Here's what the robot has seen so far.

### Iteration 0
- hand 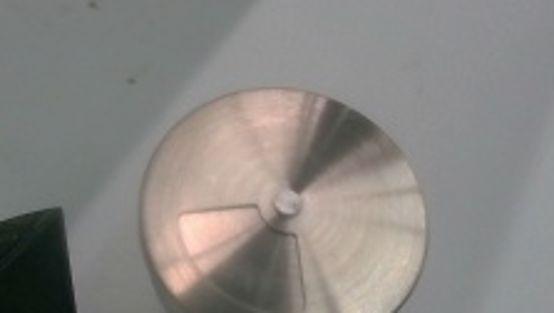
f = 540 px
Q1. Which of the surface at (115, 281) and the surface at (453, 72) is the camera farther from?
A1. The surface at (453, 72).

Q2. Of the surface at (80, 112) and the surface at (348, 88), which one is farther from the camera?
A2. The surface at (348, 88).

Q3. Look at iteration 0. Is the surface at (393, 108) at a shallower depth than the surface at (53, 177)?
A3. No.


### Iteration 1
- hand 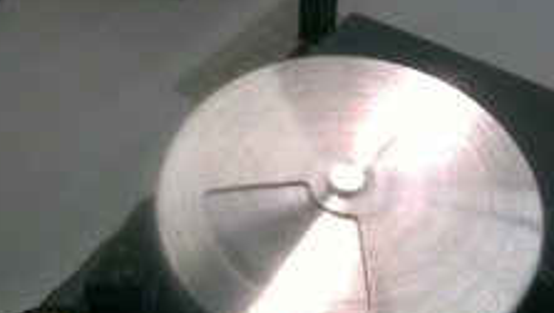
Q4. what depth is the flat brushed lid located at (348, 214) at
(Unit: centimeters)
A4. 7.5 centimeters.

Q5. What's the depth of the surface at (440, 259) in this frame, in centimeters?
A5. 7.2 centimeters.

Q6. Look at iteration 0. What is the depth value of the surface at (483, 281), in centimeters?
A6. 25.2 centimeters.


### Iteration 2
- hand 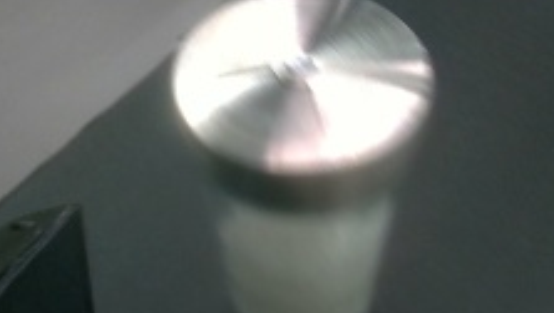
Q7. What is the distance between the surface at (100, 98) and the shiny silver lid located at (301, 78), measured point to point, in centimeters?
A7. 143.2 centimeters.

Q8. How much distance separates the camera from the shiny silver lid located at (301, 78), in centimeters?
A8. 11.7 centimeters.


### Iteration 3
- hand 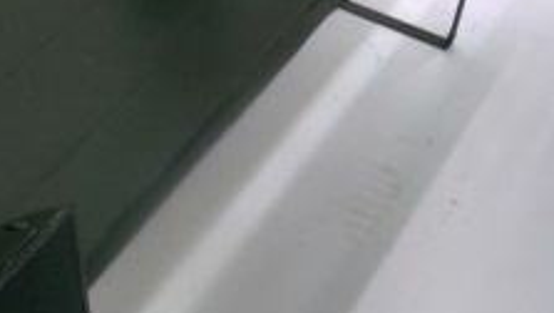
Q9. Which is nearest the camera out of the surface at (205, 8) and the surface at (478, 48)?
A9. The surface at (205, 8).

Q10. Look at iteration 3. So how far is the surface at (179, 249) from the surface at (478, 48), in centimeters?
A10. 34.9 centimeters.

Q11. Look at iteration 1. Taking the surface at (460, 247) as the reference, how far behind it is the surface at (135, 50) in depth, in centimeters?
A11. 167.6 centimeters.

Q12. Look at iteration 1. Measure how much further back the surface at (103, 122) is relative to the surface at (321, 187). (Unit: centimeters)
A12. 146.3 centimeters.

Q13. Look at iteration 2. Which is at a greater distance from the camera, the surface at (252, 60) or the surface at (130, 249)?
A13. The surface at (130, 249).

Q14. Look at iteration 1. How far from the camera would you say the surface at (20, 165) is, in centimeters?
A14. 144.2 centimeters.

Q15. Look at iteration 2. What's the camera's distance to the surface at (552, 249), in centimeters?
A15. 18.5 centimeters.

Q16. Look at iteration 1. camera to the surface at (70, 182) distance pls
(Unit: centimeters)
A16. 139.7 centimeters.

